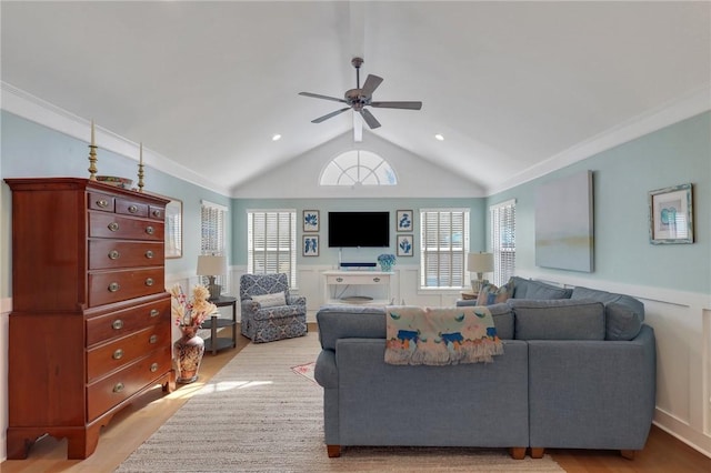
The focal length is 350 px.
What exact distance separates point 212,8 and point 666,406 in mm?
4297

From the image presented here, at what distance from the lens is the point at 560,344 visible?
2.15m

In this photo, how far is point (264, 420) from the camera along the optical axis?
2.71 meters

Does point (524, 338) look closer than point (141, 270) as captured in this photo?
Yes

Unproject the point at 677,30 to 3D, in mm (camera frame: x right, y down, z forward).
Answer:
(1837, -1177, 2010)

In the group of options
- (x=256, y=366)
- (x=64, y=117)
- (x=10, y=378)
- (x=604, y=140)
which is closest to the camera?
(x=10, y=378)

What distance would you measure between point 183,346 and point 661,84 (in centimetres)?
438

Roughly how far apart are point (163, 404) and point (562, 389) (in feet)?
9.94

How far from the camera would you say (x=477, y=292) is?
5.13 metres

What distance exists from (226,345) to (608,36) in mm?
4718

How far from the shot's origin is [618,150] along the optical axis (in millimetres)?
3051

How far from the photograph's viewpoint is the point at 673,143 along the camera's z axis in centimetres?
250

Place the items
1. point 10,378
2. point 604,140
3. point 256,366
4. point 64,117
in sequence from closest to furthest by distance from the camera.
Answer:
point 10,378 → point 64,117 → point 604,140 → point 256,366

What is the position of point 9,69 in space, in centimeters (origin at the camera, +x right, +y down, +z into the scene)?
(-211, -102, 214)

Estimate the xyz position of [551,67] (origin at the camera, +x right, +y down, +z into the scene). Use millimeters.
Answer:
(1500, -1296, 2691)

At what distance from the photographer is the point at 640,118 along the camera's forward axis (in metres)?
2.76

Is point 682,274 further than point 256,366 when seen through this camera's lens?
No

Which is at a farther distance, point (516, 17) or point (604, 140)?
point (604, 140)

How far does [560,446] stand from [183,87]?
3.87 meters

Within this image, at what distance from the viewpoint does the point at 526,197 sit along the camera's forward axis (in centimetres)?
480

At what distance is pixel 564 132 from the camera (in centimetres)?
346

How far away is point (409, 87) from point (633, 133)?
2.11 m

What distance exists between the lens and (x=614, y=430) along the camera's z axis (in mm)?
2127
